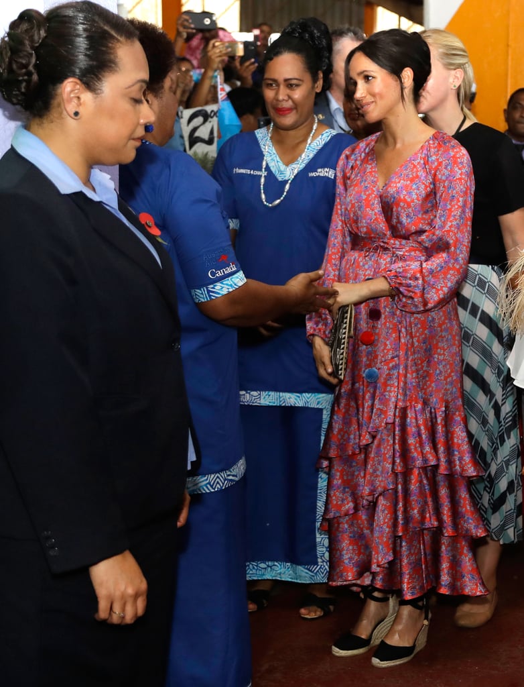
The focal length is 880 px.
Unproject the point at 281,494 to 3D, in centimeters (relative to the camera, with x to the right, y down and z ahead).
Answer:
(7, 56, 330)

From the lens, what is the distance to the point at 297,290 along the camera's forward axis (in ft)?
8.18

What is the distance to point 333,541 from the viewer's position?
291 centimetres

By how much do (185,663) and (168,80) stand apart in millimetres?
1549

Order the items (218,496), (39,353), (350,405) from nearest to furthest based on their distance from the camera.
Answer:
(39,353) → (218,496) → (350,405)

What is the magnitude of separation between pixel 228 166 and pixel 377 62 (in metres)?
0.81

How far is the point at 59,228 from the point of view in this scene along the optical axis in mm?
1364

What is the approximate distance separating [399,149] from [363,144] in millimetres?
201

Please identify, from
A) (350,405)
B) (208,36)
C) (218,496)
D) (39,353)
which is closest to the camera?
(39,353)

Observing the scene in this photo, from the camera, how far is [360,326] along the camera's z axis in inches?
111

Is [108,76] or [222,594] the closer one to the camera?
[108,76]

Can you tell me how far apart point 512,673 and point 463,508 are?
21.7 inches

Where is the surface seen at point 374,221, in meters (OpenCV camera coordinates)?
(0.35, -0.37, 2.72)

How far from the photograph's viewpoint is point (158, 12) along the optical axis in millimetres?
10320

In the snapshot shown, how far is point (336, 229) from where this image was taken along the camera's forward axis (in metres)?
2.90

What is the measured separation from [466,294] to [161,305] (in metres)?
1.72

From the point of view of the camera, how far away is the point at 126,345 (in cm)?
147

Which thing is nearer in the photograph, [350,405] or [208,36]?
[350,405]

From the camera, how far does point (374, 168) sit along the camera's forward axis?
2.77 meters

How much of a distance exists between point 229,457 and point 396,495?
676 millimetres

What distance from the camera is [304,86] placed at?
3180 millimetres

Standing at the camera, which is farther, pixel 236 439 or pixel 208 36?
pixel 208 36

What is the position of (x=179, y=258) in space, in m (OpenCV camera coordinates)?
(-0.20, -0.21, 2.17)
